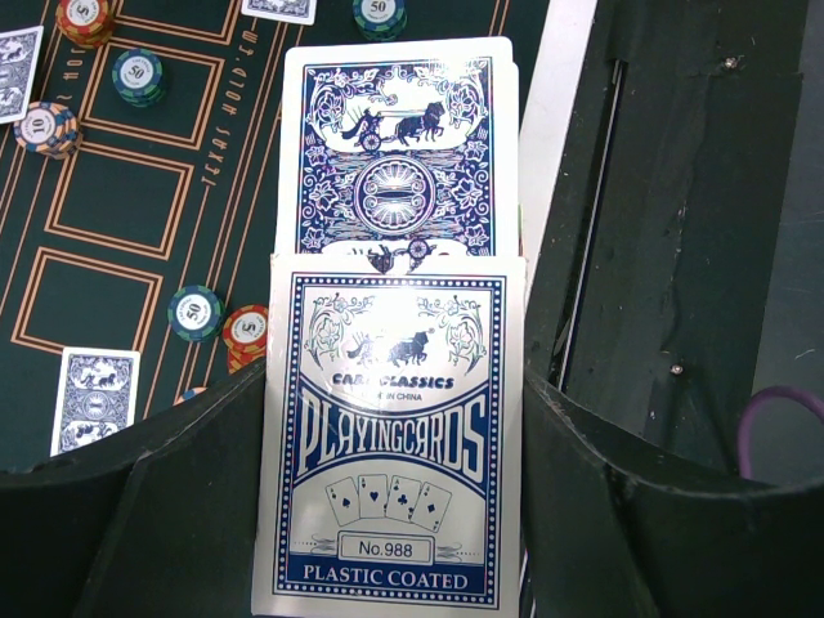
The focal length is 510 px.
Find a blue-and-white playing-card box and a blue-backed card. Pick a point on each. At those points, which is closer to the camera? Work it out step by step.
Blue-and-white playing-card box: pixel (390, 469), depth ≈ 12.2 cm
Blue-backed card: pixel (98, 379), depth ≈ 39.1 cm
Comparison: 12.2 < 39.1
Closer to the camera: blue-and-white playing-card box
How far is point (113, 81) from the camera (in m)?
0.394
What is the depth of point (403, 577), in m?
0.119
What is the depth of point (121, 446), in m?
0.083
